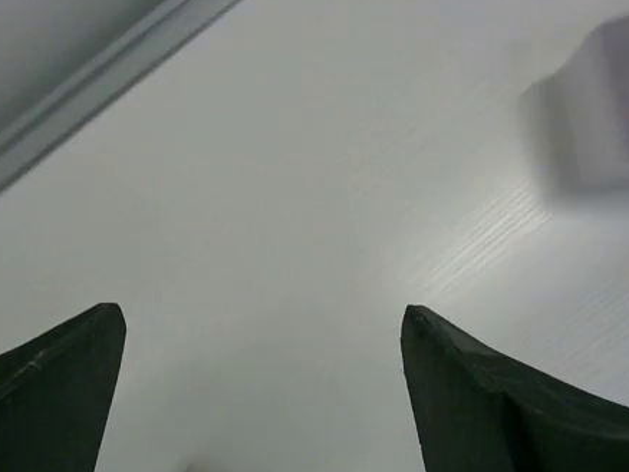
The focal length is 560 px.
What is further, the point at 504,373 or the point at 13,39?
the point at 13,39

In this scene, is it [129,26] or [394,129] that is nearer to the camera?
[394,129]

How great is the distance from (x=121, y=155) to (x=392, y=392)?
27.8cm

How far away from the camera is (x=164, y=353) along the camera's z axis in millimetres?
417

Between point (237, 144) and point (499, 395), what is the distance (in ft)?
1.236

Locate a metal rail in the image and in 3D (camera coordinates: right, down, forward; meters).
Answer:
[63, 116], at (-0.212, -0.101, 0.464)

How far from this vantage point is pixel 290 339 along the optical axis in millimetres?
413

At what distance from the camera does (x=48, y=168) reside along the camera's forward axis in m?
0.445

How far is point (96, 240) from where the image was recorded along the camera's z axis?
17.08 inches

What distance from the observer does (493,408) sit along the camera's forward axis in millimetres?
85

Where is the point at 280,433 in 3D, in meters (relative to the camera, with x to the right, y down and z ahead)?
(-0.025, 0.144, 0.403)

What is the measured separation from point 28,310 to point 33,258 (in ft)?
0.135

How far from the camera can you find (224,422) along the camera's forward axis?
1.334 feet

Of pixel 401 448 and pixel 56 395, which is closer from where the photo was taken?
pixel 56 395

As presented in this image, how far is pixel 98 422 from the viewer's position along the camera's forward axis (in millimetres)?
127

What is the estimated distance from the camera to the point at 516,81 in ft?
1.421

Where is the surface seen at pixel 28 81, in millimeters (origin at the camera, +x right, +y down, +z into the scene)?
(-243, -132, 464)

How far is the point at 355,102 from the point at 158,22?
186mm
